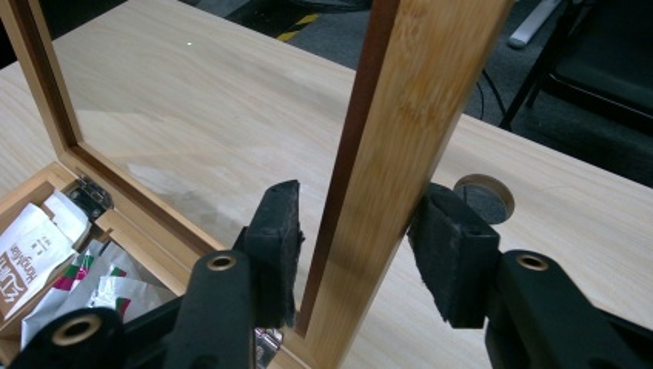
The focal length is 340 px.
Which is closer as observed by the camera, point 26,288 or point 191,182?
point 26,288

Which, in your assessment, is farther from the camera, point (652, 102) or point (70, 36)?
point (652, 102)

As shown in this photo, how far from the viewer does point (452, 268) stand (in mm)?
73

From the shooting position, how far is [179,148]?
0.33 m

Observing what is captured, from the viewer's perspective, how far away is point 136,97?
1.219 ft

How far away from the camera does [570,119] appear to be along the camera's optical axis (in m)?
1.13

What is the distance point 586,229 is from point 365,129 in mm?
279

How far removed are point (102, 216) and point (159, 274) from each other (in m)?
0.06

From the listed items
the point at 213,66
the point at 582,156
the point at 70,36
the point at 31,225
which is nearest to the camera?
the point at 31,225

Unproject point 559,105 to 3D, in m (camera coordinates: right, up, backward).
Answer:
(0.815, 0.275, -1.157)

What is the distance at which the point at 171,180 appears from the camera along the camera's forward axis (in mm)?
305

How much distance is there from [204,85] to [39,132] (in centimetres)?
17.5

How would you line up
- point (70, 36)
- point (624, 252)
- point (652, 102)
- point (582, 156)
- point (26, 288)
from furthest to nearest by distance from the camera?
point (582, 156) → point (652, 102) → point (70, 36) → point (624, 252) → point (26, 288)

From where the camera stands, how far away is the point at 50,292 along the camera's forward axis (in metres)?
0.18

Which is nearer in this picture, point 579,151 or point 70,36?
point 70,36

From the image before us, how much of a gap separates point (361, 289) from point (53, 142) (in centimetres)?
22.7

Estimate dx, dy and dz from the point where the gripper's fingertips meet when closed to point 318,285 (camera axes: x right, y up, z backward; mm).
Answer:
(-12, -30, -10)

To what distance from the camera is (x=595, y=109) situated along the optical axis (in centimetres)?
68.0

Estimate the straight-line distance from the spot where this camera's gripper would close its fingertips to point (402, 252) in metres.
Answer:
0.16

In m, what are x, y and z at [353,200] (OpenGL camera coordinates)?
(0.007, -0.004, -0.079)

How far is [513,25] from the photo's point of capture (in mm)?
1437

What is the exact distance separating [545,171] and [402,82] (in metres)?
0.29

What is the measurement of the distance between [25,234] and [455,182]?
1.027ft

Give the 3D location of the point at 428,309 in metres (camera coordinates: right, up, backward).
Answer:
(0.072, -0.088, -0.234)

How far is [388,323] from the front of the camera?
23.0 cm

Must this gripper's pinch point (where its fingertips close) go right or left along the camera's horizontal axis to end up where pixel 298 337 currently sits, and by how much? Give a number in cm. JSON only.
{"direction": "left", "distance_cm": 2.1}

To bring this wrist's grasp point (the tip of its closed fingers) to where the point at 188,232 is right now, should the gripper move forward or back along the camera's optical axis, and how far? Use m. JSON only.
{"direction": "forward", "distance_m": 0.062}
